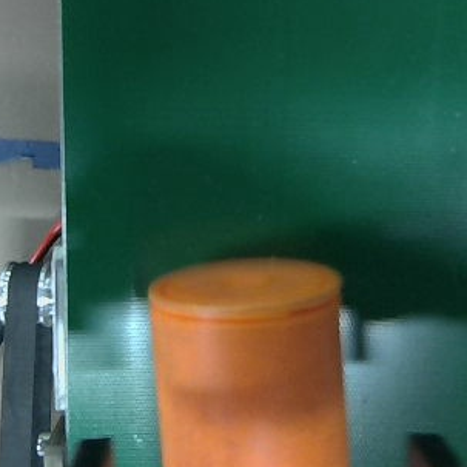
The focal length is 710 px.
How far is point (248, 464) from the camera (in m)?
0.15
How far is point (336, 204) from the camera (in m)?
0.18
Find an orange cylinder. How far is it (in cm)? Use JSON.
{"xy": [247, 344], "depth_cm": 15.1}
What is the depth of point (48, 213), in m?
0.26
